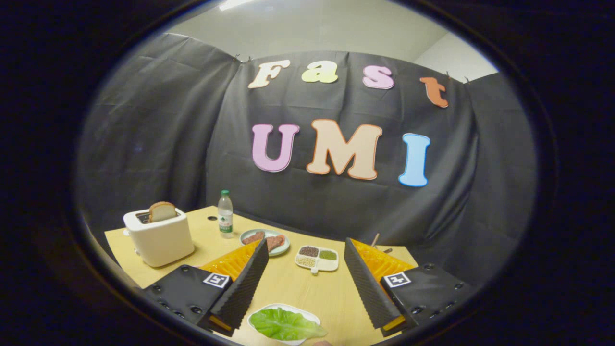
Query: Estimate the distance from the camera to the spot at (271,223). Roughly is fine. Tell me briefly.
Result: 878 mm or so.
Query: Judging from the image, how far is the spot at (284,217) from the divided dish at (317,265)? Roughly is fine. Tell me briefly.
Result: 436 mm or so.
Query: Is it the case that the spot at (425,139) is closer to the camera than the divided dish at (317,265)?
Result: No.
